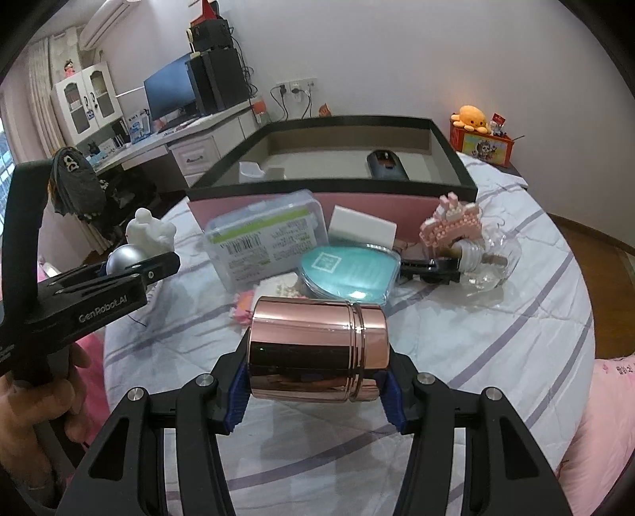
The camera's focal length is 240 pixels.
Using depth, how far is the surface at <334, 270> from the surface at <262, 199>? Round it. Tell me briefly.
10 centimetres or so.
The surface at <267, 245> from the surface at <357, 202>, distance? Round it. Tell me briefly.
About 8 centimetres.
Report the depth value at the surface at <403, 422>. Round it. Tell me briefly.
It's roughly 6 centimetres from the lens.
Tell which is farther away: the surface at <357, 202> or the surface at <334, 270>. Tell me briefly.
The surface at <357, 202> is the farther one.
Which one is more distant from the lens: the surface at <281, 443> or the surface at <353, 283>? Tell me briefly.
The surface at <353, 283>, it's more distant.
